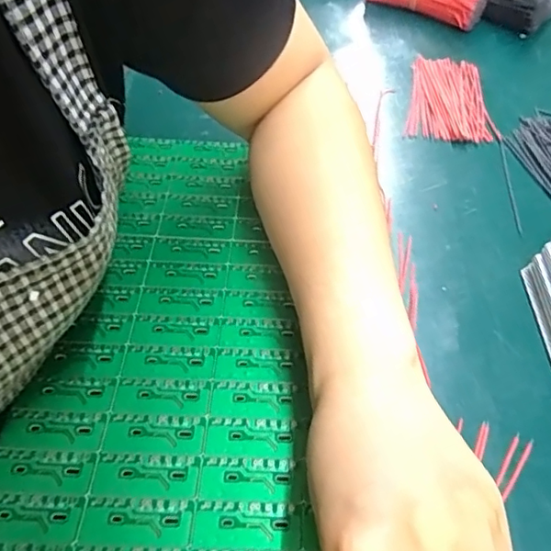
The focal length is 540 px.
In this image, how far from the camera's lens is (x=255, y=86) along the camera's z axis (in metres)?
0.31

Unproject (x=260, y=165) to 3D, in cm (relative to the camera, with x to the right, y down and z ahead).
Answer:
(-0.9, -6.5, 32.7)

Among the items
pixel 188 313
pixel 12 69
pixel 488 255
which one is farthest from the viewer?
pixel 488 255

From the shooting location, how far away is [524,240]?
1.174ft

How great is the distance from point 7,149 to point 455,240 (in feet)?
0.87

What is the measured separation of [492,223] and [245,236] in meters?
0.17

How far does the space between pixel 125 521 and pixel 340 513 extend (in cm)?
11.0

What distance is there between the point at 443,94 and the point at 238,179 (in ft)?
0.67

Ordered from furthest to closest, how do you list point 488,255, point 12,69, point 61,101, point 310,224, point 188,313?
point 488,255
point 188,313
point 310,224
point 61,101
point 12,69

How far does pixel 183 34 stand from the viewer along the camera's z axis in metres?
0.27

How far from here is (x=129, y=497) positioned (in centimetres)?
24.6

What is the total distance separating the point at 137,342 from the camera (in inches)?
11.80

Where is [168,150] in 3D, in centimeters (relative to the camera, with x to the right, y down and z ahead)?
(-7.8, -9.2, 40.5)

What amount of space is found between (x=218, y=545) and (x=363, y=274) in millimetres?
138

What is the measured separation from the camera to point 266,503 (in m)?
0.24

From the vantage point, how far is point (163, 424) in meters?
0.27

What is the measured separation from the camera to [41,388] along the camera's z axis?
0.917ft

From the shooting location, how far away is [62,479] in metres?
0.25

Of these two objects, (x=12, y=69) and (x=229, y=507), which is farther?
(x=229, y=507)

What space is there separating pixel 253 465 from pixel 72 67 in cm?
19.5

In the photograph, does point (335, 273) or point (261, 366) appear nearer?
point (335, 273)

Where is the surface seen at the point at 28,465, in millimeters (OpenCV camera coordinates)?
(-113, 87, 255)

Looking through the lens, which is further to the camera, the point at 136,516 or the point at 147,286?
the point at 147,286
